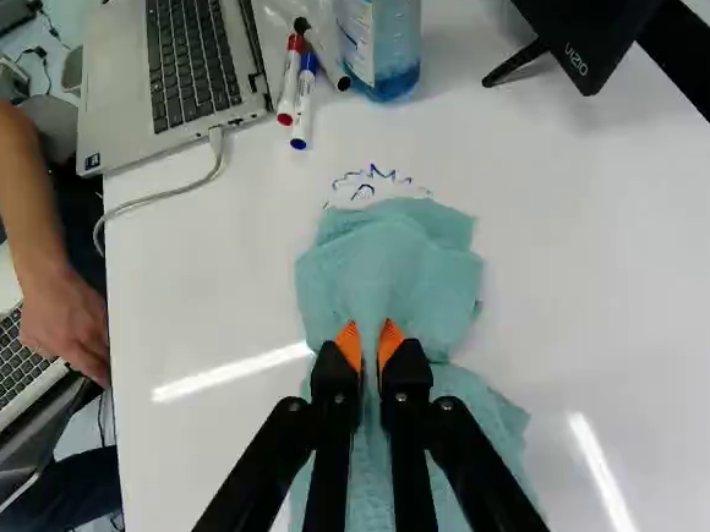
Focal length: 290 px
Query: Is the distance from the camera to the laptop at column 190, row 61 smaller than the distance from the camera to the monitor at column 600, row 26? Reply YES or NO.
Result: NO
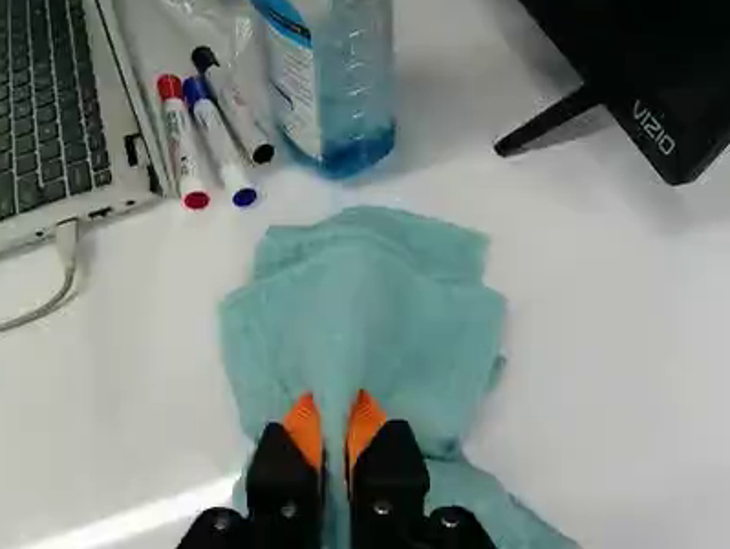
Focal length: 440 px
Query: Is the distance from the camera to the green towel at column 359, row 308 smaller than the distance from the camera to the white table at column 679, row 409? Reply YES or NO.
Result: YES
